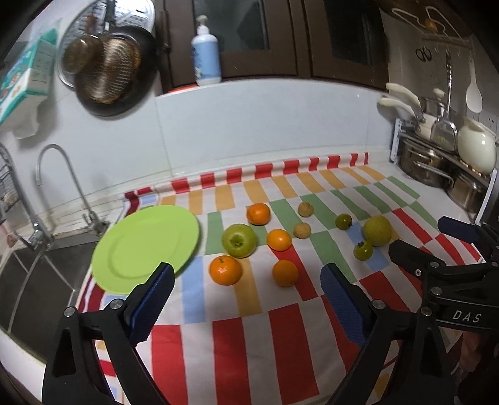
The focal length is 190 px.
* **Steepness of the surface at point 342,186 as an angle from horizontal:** 0 degrees
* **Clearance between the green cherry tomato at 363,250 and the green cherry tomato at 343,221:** 0.054 m
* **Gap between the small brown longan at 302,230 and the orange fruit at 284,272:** 0.068 m
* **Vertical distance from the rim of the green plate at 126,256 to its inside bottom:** 0.015 m
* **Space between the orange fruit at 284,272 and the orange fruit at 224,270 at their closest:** 0.038 m
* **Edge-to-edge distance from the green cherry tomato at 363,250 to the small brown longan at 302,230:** 0.075 m
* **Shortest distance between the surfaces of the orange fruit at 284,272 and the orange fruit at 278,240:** 0.037 m
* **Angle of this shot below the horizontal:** 33 degrees
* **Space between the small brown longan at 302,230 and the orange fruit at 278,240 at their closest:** 0.022 m
